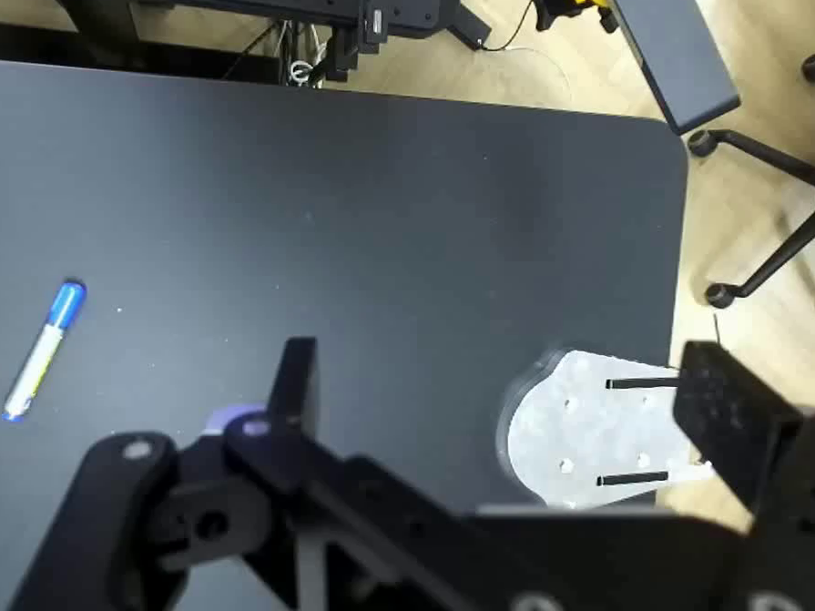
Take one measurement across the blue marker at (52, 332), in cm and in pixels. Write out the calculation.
Actual size: about 13.3 cm
Edges: (11, 421), (77, 282)
Size in pixels = sqrt((77 - 11)^2 + (421 - 282)^2) = 154 px
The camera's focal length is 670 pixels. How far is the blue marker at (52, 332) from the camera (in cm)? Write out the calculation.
Distance = focal length * actual size / size in pixels = 670 * 13.3 / 154 = 57.9 cm
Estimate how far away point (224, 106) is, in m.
0.609
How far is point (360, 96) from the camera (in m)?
0.644
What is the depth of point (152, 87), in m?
0.590
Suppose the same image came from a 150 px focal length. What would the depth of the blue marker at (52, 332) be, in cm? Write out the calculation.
Distance = focal length * actual size / size in pixels = 150 * 13.3 / 154 = 13.0 cm
